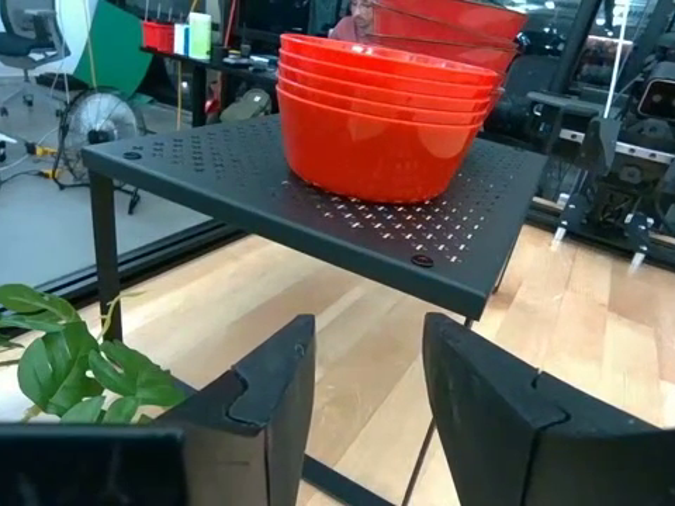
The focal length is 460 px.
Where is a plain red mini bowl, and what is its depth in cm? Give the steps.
Location: (492, 58)
Opposite edges: (387, 47), (510, 62)
Size in pixels = sqrt((510 - 387)^2 + (62 - 47)^2) = 124 px
True size: about 9.7 cm
Depth = focal length * true size / size in pixels = 460 * 9.7 / 124 = 36.0 cm
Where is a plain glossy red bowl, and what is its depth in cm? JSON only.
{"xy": [490, 20], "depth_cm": 31.5}
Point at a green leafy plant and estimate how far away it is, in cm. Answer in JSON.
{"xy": [83, 374], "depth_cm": 20.3}
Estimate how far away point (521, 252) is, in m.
0.622
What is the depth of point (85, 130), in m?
2.447
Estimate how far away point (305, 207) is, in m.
0.223
